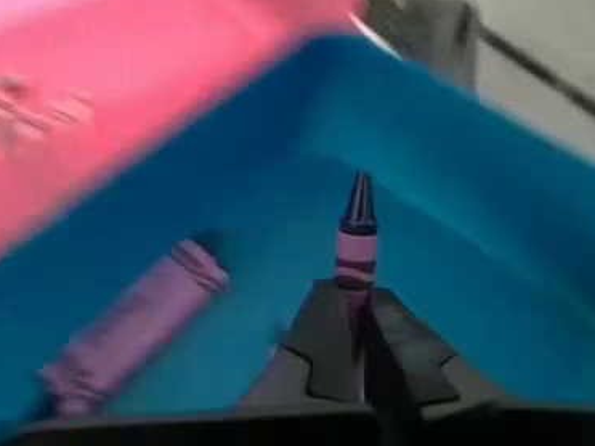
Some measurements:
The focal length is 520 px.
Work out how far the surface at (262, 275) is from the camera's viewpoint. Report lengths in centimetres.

Roughly 24.0 cm.

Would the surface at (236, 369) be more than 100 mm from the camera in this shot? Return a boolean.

true

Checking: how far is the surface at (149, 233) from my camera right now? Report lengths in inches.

Roughly 8.9 in from the viewpoint.

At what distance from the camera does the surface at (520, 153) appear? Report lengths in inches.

The depth is 9.5 in.

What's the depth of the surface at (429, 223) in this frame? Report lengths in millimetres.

Maybe 276 mm.

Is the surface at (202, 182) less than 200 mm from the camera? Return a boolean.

false

